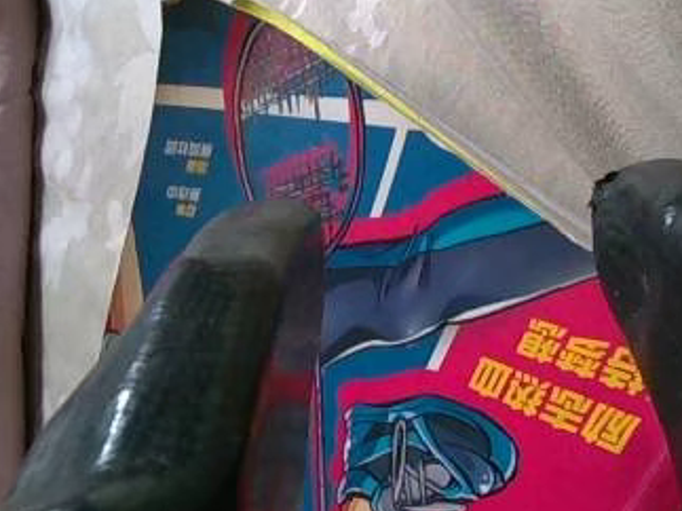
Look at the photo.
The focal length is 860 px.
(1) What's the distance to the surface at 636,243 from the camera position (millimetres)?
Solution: 93 mm
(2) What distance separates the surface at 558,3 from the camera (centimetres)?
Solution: 12.0 cm
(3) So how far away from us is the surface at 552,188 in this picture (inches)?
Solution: 4.9 in
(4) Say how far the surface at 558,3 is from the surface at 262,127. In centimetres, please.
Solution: 8.8 cm
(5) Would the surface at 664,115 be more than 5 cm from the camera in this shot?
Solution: Yes
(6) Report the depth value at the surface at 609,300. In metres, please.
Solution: 0.104 m
